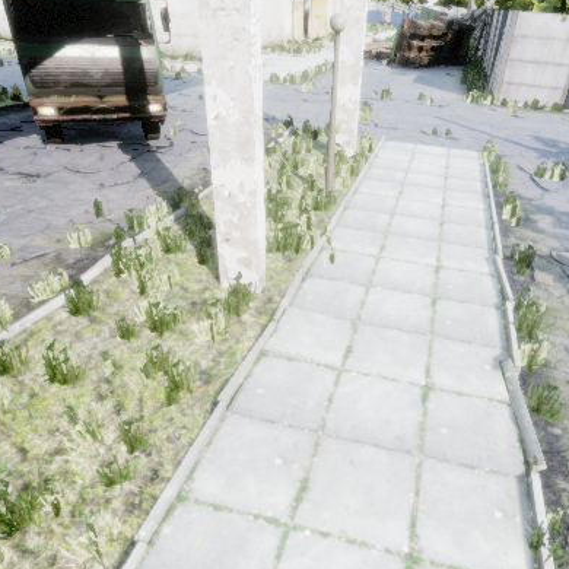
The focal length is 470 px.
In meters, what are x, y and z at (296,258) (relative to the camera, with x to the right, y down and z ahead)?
(0.24, -0.42, 7.80)

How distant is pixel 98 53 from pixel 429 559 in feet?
38.6

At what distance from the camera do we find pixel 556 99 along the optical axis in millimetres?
20246

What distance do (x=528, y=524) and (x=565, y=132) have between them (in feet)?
56.7

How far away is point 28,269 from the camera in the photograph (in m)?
7.45

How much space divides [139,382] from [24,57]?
8.95 metres

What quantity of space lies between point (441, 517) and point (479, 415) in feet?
4.46

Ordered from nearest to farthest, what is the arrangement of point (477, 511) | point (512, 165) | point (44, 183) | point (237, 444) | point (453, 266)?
point (477, 511)
point (237, 444)
point (453, 266)
point (44, 183)
point (512, 165)

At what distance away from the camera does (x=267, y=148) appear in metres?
12.6

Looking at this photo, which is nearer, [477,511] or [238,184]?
[477,511]

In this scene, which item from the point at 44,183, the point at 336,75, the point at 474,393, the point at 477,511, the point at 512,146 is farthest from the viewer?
the point at 512,146

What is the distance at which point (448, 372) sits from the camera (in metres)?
5.38

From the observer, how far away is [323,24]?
48.5m

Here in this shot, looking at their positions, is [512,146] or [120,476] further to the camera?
[512,146]

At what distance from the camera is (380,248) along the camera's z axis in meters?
8.15

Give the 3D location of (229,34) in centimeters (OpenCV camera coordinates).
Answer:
(-57, -272, 524)

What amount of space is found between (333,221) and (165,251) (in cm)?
307

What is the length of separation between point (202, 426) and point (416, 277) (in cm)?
416

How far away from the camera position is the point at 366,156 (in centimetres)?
1228

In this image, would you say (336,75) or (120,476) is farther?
(336,75)

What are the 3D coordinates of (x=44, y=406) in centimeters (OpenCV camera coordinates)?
(-241, 125, 504)

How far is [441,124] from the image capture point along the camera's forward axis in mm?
16860

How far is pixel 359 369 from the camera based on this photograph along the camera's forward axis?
5.45 m
